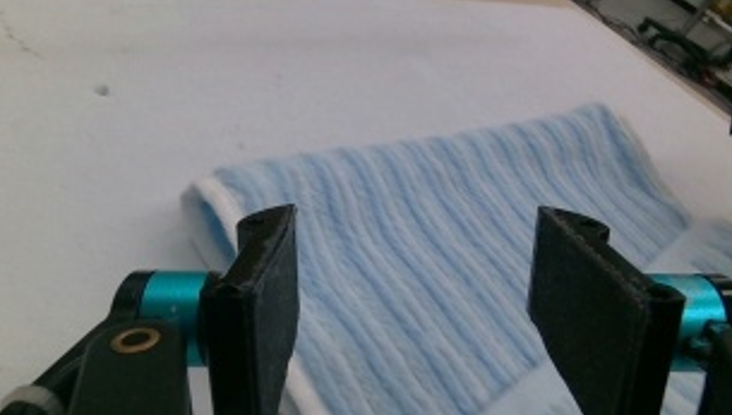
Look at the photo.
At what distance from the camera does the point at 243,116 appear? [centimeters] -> Close to 23.2cm.
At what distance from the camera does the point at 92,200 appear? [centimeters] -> Close to 17.1cm.
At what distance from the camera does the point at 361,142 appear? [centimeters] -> Close to 25.0cm.
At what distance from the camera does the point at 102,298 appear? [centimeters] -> Close to 14.8cm.
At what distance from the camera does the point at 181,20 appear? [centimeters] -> Close to 26.9cm.
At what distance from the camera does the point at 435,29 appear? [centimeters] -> Close to 38.5cm.
